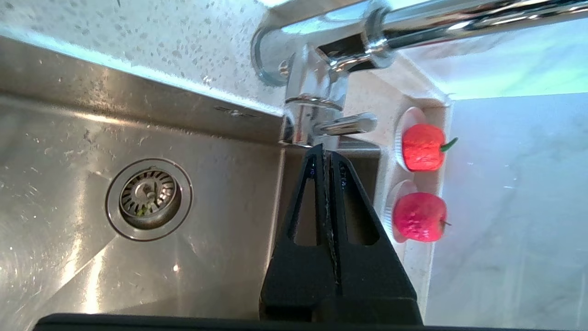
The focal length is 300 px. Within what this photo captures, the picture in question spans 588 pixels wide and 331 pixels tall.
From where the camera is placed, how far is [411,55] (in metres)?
0.35

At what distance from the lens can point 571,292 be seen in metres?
0.39

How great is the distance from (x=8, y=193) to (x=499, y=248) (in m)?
0.62

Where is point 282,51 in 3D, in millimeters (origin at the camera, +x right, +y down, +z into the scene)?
(-11, -100, 251)

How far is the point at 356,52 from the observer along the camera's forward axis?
212 millimetres

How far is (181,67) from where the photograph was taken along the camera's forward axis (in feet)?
0.70

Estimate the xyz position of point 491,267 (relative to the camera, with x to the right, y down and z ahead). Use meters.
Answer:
(0.300, 0.150, 0.454)

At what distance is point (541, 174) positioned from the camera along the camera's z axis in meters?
0.42

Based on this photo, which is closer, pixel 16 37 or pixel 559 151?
pixel 16 37

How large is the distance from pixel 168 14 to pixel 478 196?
490 mm

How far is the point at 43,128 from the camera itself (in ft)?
1.02

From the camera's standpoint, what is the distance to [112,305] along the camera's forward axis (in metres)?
0.38

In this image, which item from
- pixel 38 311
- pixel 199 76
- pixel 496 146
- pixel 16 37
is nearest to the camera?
pixel 16 37

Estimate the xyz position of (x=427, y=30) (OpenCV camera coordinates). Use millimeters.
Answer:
(80, -84, 179)

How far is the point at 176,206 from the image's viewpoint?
431 millimetres

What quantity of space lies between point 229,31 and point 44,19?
0.400 ft

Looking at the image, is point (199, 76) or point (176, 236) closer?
point (199, 76)

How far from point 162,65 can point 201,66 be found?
0.03 metres

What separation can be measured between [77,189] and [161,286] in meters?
0.18

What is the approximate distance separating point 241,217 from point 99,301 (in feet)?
0.75

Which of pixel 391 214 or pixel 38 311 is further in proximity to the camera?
pixel 391 214

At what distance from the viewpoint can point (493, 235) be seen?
0.46 meters

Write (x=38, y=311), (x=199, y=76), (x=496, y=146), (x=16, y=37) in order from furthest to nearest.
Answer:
(x=496, y=146) > (x=38, y=311) > (x=199, y=76) > (x=16, y=37)
